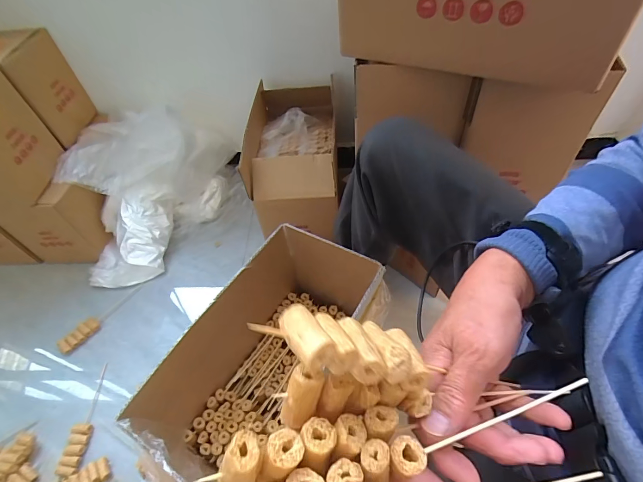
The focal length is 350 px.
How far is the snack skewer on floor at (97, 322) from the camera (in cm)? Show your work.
Edges: (59, 351), (143, 283)
Real span ≈ 27.4 cm
Span in pixels = √((143 − 59)² + (351 − 283)²) = 108 px
Distance = focal length × real span ÷ span in pixels = 350 × 27.4 ÷ 108 = 88.8 cm
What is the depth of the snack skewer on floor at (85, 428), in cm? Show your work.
Edges: (104, 365), (107, 479)
Real span ≈ 24.1 cm
Span in pixels = √((107 − 104)² + (479 − 365)²) = 114 px
Distance = focal length × real span ÷ span in pixels = 350 × 24.1 ÷ 114 = 74.0 cm
